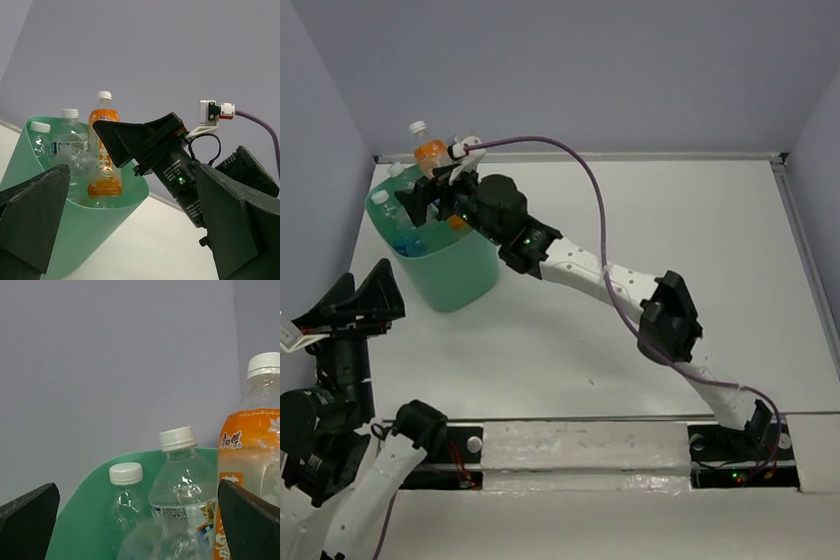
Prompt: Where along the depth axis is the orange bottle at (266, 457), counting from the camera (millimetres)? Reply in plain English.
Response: It's roughly 165 millimeters from the lens.

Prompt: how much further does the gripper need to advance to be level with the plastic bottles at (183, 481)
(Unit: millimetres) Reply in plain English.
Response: 46 millimeters.

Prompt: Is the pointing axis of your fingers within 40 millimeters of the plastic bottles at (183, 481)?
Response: No

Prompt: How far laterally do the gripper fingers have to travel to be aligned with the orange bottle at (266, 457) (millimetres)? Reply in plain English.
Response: I'd say 76 millimeters right.

